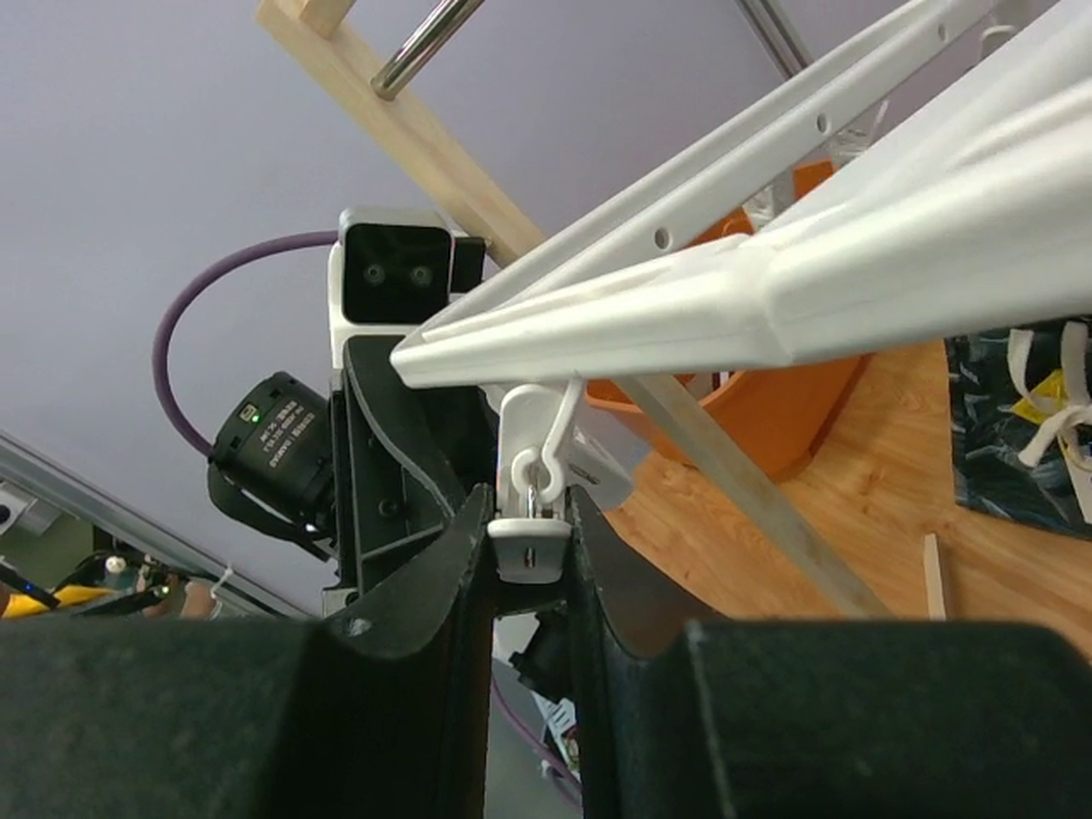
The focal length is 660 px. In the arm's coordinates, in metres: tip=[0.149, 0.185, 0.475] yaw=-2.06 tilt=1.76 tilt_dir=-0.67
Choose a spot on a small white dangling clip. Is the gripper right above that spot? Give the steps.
Small white dangling clip: at (533, 550)
Where the gripper would land: below the image
Error right in the image ≈ 0.006 m
Error up in the image ≈ -0.026 m (as if seen from straight overhead; perspective puts the point's pixel above the landing spot)
Image right, in the arm's axes = (cos(yaw), sin(yaw)) = (cos(-2.06), sin(-2.06)) = (-0.470, -0.883)
Image up, in the arm's axes = (-sin(yaw), cos(yaw)) = (0.883, -0.470)
Move = error right * image right + error up * image up = 0.006 * (-0.470, -0.883) + (-0.026) * (0.883, -0.470) = (-0.026, 0.007) m
Target = tip + move = (0.149, 0.185) + (-0.026, 0.007) = (0.123, 0.192) m
Length of the move = sqrt((-0.026)^2 + 0.007^2) = 0.027 m
Lined up (within 0.02 m)? 0.027 >= 0.02, so no
